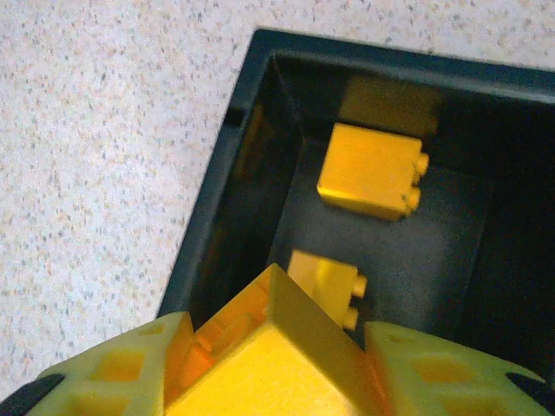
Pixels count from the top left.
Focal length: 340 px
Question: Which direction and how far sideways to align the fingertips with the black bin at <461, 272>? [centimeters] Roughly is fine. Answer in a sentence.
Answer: In the left-right direction, the black bin at <461, 272> is displaced from the claw by 9 centimeters right.

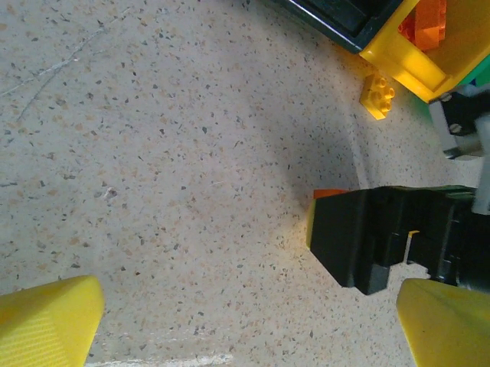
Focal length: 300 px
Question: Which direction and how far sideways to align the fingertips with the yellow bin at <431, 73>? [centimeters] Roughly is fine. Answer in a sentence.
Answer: In the left-right direction, the yellow bin at <431, 73> is displaced from the claw by 17 centimeters right.

